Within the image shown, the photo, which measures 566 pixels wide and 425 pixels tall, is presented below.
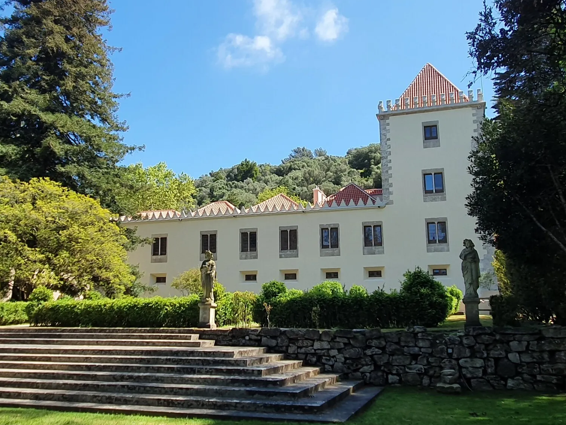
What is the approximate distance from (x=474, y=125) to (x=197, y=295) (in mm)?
19642

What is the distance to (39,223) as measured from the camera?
18449 mm

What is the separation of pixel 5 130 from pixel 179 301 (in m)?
17.6

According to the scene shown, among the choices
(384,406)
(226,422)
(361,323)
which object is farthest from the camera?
(361,323)

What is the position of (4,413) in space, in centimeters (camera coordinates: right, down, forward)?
(-443, 319, 758)

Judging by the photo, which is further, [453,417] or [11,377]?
[11,377]

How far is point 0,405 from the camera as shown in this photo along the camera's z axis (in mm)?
8253

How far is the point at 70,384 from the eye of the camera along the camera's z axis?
876 centimetres

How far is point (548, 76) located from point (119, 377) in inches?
370

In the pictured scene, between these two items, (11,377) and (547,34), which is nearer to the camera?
(547,34)

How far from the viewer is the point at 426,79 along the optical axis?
2942cm

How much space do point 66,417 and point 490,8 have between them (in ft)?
30.3

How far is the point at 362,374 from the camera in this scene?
1053 cm

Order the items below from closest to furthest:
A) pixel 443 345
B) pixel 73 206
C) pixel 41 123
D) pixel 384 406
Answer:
1. pixel 384 406
2. pixel 443 345
3. pixel 73 206
4. pixel 41 123

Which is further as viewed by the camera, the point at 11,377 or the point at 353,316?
the point at 353,316

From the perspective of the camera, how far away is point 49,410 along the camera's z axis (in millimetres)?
7837

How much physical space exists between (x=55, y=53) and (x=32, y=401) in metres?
22.2

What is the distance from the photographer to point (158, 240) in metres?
29.3

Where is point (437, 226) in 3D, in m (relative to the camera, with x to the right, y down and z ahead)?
(8.01, 0.70, 25.89)

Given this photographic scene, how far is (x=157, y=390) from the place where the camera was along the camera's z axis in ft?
27.6

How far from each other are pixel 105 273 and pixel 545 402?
1607 centimetres

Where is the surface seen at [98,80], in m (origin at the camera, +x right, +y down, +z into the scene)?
(-10.55, -7.54, 27.15)

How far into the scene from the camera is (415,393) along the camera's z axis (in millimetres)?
9615
